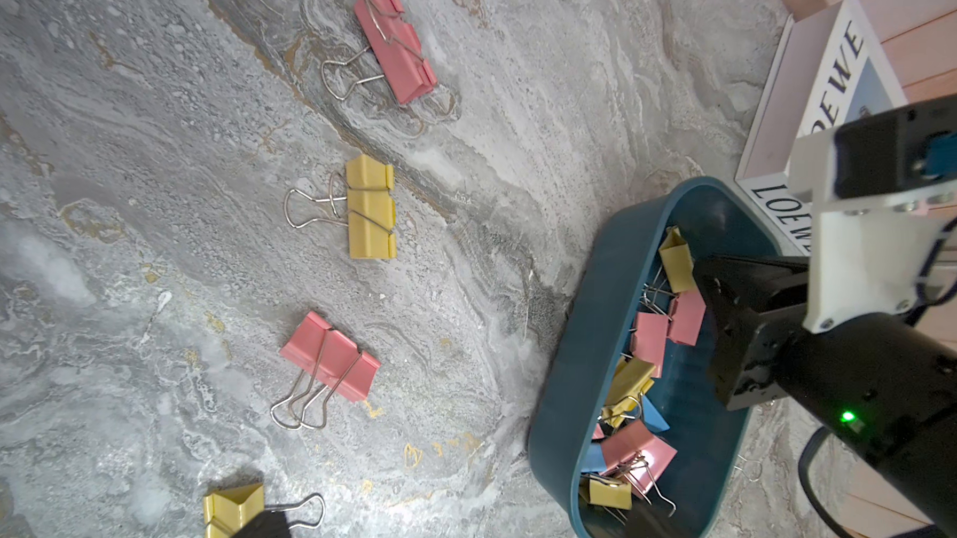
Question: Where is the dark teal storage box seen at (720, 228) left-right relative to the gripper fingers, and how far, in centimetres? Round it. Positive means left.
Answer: -20

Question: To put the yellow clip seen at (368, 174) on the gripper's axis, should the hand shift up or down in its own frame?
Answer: up

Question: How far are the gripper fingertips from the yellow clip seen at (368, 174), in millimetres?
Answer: 160

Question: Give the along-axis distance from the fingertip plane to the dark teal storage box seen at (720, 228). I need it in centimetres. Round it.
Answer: 21

